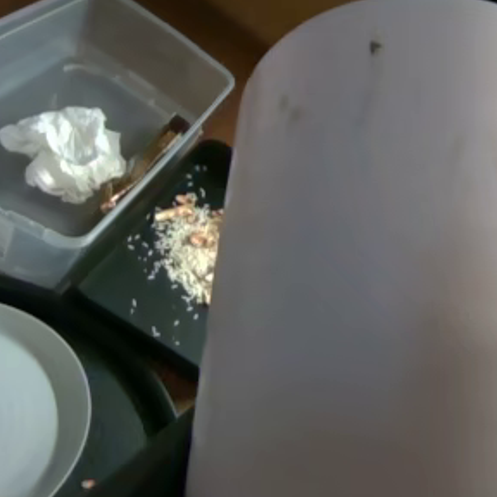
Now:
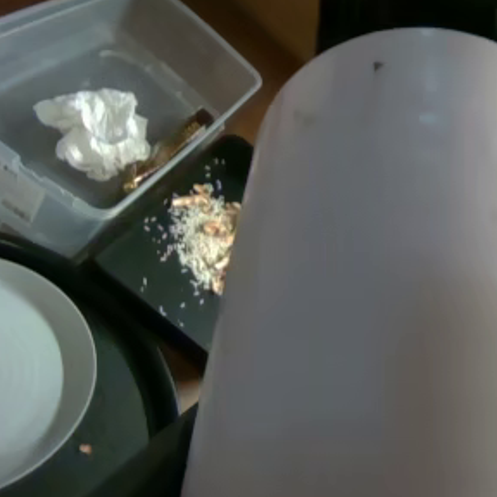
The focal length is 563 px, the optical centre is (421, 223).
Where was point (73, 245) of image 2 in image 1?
[53, 276]
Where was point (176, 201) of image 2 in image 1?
[159, 214]
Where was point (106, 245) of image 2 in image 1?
[88, 271]
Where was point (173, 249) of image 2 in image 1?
[160, 265]
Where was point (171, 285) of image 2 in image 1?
[162, 303]
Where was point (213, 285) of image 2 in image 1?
[205, 298]
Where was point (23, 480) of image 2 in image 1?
out of view
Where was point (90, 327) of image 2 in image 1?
[80, 359]
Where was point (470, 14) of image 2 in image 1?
moved
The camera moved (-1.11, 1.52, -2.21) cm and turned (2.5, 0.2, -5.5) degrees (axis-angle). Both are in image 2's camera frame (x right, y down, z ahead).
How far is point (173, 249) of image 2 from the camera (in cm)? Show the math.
Match in image 1: (160, 265)
Lens distortion: small
Corrected for the turn = (160, 265) rotated by (-2.5, -0.2, 5.5) degrees = (153, 264)
Shift in x = 153 - 173 = -20 px
Pixels from centre = 153 - 421 = -268 px
Depth = (focal length * move right - pixels from centre * move ahead) / shift = (563 * (-1.11) - (-268) * (-2.21)) / (-20) = (-624.93 - 592.28) / (-20) = -1217.21 / (-20) = 60.9 cm
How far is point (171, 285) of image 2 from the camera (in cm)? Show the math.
Match in image 1: (162, 303)
Lens distortion: small
Corrected for the turn = (162, 303) rotated by (-2.5, -0.2, 5.5) degrees = (150, 303)
Shift in x = 150 - 171 = -21 px
Pixels from centre = 150 - 421 = -271 px
Depth = (focal length * move right - pixels from centre * move ahead) / shift = (563 * (-1.11) - (-271) * (-2.21)) / (-21) = (-624.93 - 598.91) / (-21) = -1223.84 / (-21) = 58.3 cm
